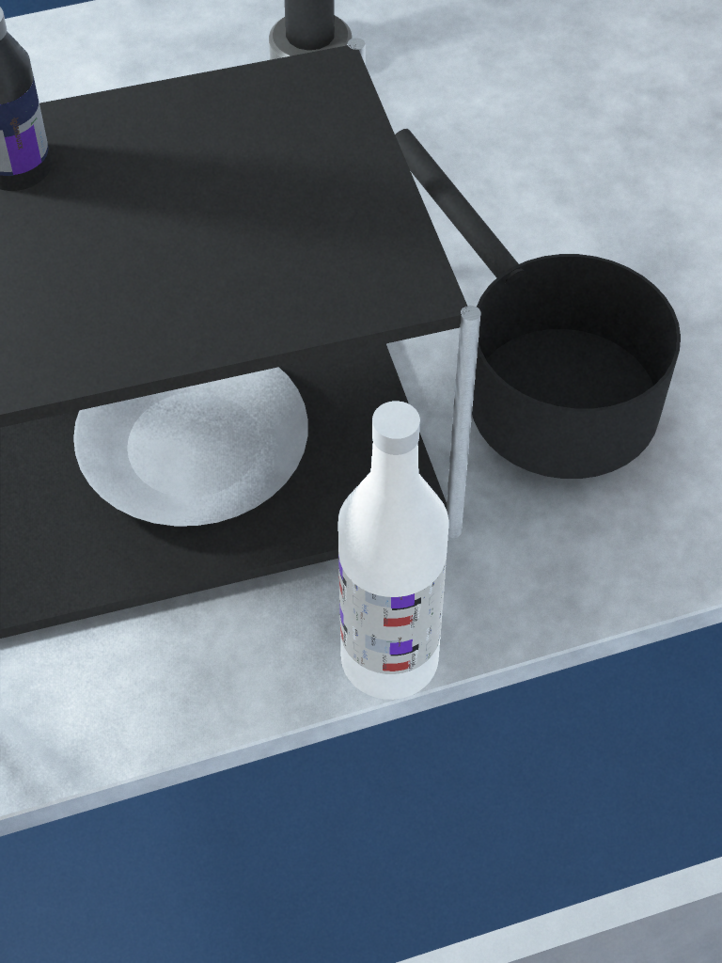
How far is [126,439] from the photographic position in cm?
137.2

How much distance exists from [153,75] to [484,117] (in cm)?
33.9

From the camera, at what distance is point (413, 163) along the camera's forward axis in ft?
4.674

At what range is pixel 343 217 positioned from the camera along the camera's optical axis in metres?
1.173

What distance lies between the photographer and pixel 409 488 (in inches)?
41.97

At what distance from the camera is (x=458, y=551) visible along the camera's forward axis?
1328 mm

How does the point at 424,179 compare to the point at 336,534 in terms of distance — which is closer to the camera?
the point at 336,534

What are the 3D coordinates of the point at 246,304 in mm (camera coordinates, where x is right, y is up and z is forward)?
(-79, 122, 1125)

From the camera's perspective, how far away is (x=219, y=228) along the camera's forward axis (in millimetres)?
1167

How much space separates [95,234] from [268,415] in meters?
0.272

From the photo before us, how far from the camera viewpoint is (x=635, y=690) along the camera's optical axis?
207.9 cm

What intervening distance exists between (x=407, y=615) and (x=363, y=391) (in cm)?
31.0

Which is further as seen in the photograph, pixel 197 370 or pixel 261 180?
pixel 261 180

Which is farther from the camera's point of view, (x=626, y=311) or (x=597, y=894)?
(x=597, y=894)

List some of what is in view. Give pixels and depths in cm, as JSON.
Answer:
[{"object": "pot", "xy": [560, 348], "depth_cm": 144.7}, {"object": "plate", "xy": [195, 449], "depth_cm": 136.7}]

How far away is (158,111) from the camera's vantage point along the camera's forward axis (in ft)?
4.060

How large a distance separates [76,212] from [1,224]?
0.054 metres

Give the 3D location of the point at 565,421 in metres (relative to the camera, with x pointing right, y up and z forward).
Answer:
(0.163, 0.048, 1.304)
